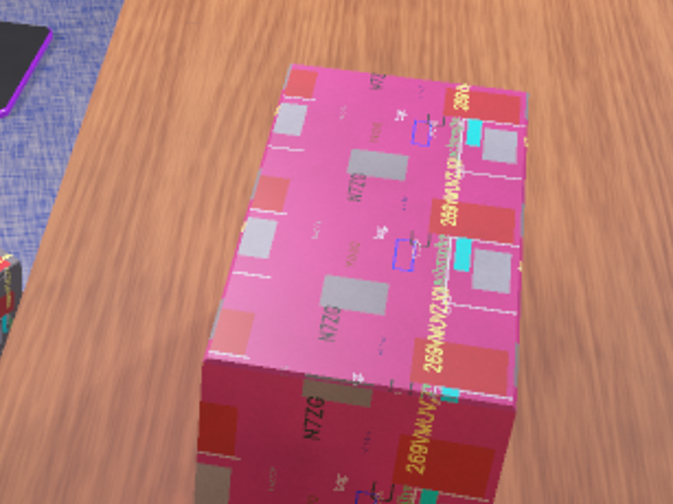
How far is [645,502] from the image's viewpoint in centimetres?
36.7

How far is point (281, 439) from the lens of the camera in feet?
0.975

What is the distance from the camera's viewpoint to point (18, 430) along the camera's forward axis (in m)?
0.363

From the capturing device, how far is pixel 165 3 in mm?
557

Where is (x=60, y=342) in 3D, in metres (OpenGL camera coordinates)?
(-0.075, -0.024, -0.392)

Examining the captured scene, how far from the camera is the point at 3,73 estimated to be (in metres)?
1.240

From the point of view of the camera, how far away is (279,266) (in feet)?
1.032

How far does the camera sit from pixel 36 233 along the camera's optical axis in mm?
1073

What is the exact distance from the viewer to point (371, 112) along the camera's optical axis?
1.211 ft

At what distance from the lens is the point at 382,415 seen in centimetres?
29.0
